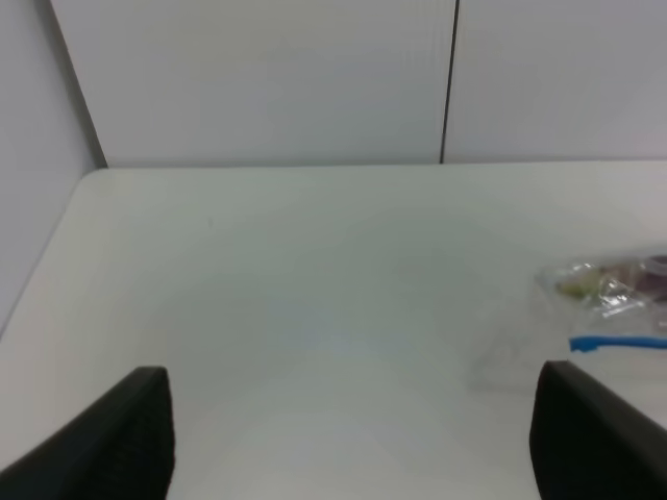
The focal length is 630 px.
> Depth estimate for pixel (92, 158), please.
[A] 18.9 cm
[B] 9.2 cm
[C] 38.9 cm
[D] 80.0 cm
D
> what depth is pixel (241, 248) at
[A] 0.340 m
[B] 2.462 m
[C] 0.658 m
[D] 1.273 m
C
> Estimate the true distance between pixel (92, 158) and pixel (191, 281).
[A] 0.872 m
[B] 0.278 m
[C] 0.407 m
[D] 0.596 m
B
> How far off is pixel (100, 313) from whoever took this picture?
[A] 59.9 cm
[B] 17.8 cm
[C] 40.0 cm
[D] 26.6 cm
A
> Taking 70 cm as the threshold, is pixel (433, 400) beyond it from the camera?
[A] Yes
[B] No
B
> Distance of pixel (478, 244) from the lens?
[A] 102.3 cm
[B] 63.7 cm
B
